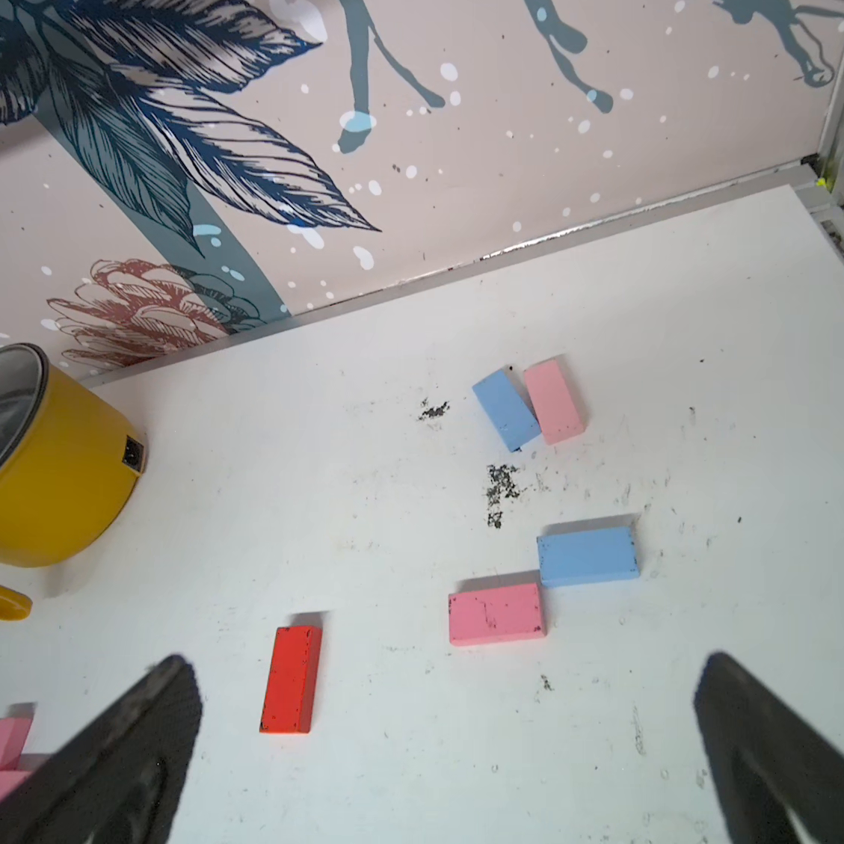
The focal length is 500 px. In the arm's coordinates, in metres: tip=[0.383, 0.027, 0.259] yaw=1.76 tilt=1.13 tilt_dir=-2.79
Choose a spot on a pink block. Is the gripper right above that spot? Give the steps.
Pink block: at (497, 614)
Going straight down, the gripper lands at: (587, 757)
Error right in the image ≈ -0.044 m
Error up in the image ≈ 0.069 m
Image right, in the arm's axes = (cos(yaw), sin(yaw)) = (cos(1.76), sin(1.76)) = (-0.188, 0.982)
Image up, in the arm's axes = (-sin(yaw), cos(yaw)) = (-0.982, -0.188)
Move = error right * image right + error up * image up = -0.044 * (-0.188, 0.982) + 0.069 * (-0.982, -0.188) = (-0.059, -0.056) m
Goal = tip + move = (0.383, 0.027) + (-0.059, -0.056) = (0.324, -0.029) m
Length of the move = sqrt((-0.059)^2 + (-0.056)^2) = 0.081 m
Lined up (within 0.02 m)? 0.081 >= 0.02, so no
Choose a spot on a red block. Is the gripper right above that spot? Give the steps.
Red block: at (297, 639)
Going straight down, the gripper lands at: (587, 757)
Error right in the image ≈ -0.187 m
Error up in the image ≈ 0.064 m
Image right, in the arm's axes = (cos(yaw), sin(yaw)) = (cos(1.76), sin(1.76)) = (-0.188, 0.982)
Image up, in the arm's axes = (-sin(yaw), cos(yaw)) = (-0.982, -0.188)
Move = error right * image right + error up * image up = -0.187 * (-0.188, 0.982) + 0.064 * (-0.982, -0.188) = (-0.028, -0.196) m
Goal = tip + move = (0.383, 0.027) + (-0.028, -0.196) = (0.355, -0.169) m
Length of the move = sqrt((-0.028)^2 + (-0.196)^2) = 0.198 m
Lined up (within 0.02 m)? 0.198 >= 0.02, so no
